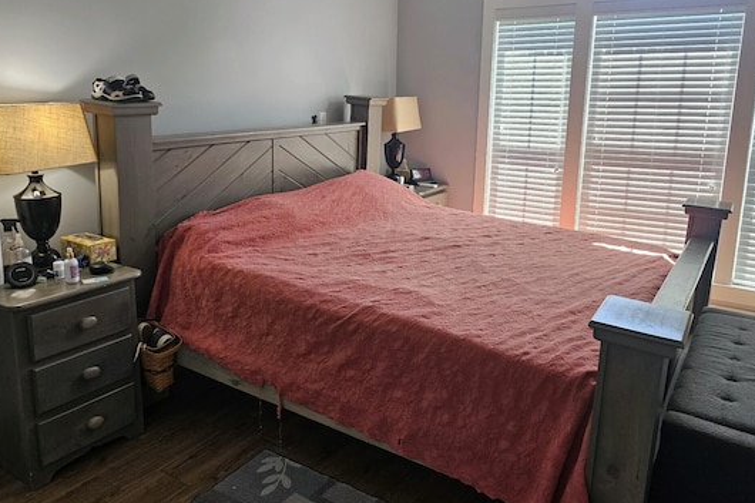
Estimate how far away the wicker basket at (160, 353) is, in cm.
240.0
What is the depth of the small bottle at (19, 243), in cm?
219.5
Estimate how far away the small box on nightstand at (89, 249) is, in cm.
236.3
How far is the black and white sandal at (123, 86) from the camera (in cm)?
239.8
